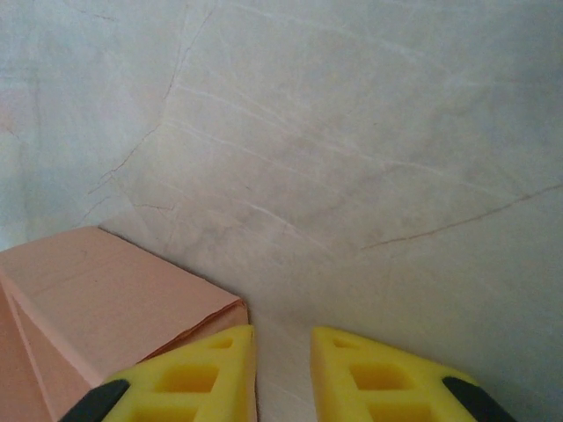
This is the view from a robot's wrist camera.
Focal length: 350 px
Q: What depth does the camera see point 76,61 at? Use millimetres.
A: 129 mm
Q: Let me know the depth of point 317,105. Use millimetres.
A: 71 mm
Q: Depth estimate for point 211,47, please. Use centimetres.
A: 8.5 cm
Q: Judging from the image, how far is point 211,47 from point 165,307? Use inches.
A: 2.9 in
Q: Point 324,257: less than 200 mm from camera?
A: yes
